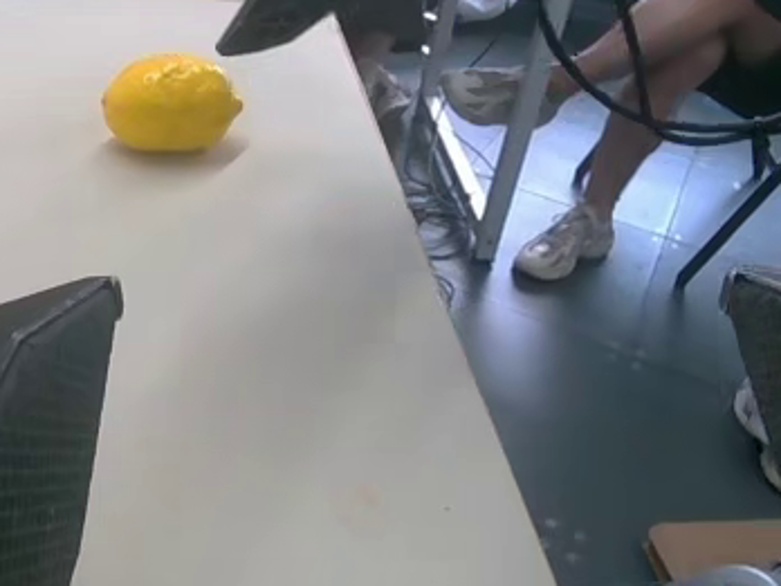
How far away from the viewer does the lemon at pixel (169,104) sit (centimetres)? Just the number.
46.7
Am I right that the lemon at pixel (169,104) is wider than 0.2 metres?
No.
